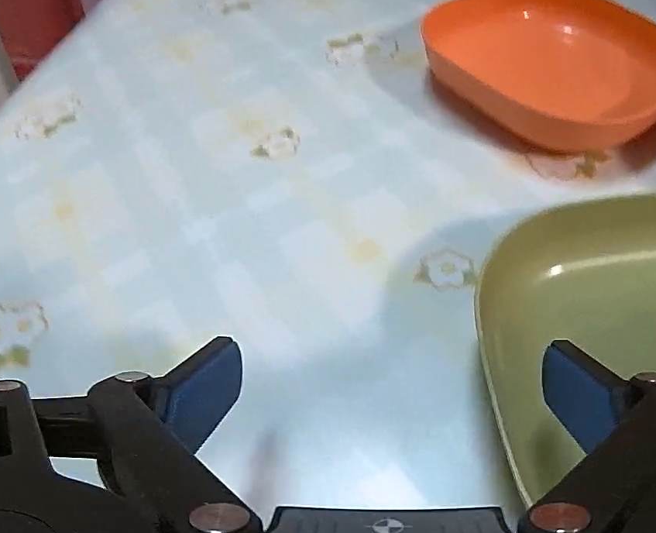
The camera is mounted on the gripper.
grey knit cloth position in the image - Grey knit cloth not visible.
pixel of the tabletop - 215,183
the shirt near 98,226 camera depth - Not in the image.
